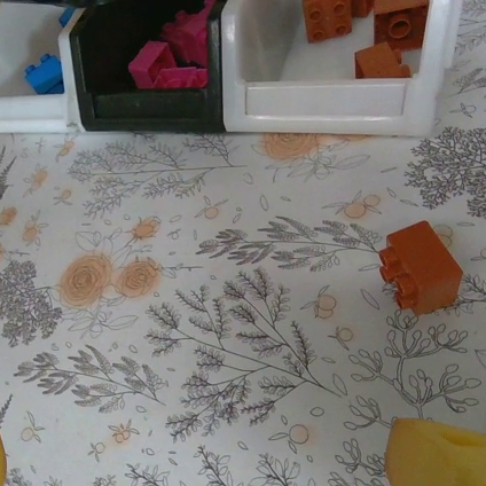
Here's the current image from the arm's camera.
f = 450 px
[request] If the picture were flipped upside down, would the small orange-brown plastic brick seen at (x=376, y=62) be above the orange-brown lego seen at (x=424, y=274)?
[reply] No.
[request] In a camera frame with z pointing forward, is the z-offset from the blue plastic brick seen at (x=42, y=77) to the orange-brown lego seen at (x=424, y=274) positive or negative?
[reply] Negative.
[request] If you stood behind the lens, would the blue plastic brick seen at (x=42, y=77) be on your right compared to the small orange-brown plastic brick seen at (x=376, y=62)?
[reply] No.
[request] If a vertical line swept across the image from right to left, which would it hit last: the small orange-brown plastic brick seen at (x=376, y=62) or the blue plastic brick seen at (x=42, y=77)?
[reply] The blue plastic brick.
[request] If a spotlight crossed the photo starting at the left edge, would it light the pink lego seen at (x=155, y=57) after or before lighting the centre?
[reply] Before.
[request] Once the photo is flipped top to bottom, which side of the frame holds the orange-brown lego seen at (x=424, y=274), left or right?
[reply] Right.
